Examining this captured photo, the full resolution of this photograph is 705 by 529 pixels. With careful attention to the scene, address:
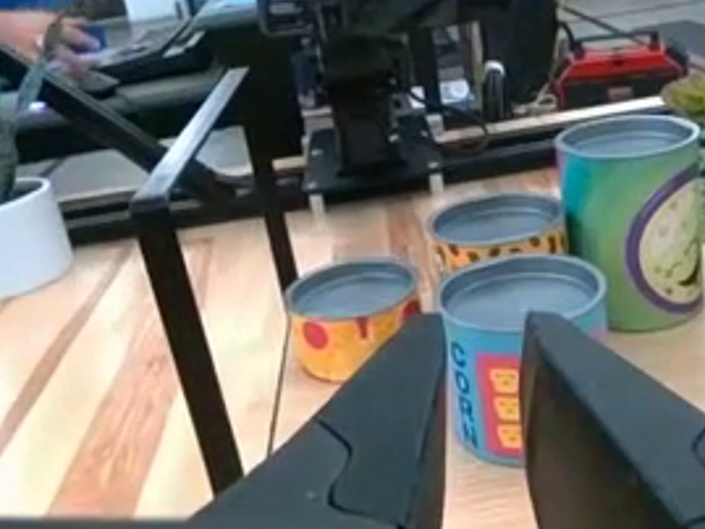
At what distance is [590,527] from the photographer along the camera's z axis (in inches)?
3.05

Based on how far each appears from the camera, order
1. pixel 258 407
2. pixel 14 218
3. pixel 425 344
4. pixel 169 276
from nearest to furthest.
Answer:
1. pixel 425 344
2. pixel 169 276
3. pixel 258 407
4. pixel 14 218

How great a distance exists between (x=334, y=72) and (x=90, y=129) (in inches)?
8.56

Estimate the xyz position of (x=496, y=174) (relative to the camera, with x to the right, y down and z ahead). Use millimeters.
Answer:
(133, -84, 774)

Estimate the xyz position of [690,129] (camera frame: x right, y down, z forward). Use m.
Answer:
(0.155, -0.062, 0.377)

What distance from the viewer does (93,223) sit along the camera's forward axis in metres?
0.792

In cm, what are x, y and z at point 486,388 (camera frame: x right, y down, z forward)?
(4.9, 4.5, 31.1)

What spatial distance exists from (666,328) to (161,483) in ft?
0.830

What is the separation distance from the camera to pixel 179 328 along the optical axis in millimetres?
254

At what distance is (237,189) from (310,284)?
0.369m

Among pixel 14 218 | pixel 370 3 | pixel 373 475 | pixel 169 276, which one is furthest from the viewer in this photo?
pixel 14 218

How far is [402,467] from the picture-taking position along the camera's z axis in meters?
0.068

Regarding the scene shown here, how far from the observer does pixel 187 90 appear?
111.3 centimetres

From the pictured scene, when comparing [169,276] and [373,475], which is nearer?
[373,475]

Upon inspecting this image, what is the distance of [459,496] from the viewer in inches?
12.19

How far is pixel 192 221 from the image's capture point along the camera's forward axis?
784 millimetres

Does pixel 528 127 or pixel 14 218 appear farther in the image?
pixel 528 127

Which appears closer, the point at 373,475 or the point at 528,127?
the point at 373,475

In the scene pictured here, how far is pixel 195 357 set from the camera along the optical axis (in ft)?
0.851

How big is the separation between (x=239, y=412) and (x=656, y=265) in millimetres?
233

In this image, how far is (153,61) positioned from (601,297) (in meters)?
1.019

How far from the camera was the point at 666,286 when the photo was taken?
378 mm

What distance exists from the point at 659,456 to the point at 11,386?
54.5 cm
